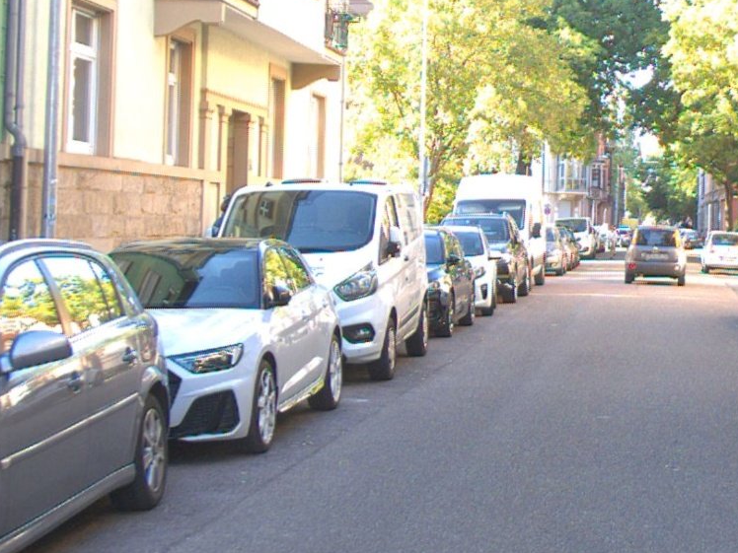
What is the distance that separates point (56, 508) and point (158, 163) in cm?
1621

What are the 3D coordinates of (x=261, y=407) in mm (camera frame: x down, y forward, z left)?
(838, 10974, 710)

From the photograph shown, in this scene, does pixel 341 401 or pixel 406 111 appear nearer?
pixel 341 401

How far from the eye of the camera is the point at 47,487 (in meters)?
7.16

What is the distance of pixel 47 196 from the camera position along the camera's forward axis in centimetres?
1899

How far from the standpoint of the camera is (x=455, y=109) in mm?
53286

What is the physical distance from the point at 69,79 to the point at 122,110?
2.11 meters

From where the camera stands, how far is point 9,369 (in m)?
6.84

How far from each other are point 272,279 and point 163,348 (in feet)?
9.78

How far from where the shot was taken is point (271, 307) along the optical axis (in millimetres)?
11629

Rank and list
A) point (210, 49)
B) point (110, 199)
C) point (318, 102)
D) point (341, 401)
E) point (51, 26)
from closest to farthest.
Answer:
1. point (341, 401)
2. point (51, 26)
3. point (110, 199)
4. point (210, 49)
5. point (318, 102)

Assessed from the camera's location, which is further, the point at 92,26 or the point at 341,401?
the point at 92,26

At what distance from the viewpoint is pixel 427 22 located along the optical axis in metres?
53.6

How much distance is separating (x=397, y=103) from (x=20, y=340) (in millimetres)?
49860

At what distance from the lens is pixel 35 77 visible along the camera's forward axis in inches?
744

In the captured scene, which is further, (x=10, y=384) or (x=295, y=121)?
(x=295, y=121)

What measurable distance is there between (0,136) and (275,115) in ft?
44.4

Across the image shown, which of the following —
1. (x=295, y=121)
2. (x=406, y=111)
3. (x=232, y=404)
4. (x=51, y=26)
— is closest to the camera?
(x=232, y=404)

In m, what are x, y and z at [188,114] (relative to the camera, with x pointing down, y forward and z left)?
(-2.38, 25.10, 2.75)

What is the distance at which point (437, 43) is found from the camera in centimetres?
5370

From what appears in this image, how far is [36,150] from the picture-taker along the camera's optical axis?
1895 centimetres

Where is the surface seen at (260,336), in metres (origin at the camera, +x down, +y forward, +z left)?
(0.39, 11.11, 0.73)

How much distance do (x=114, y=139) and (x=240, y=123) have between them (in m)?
6.94
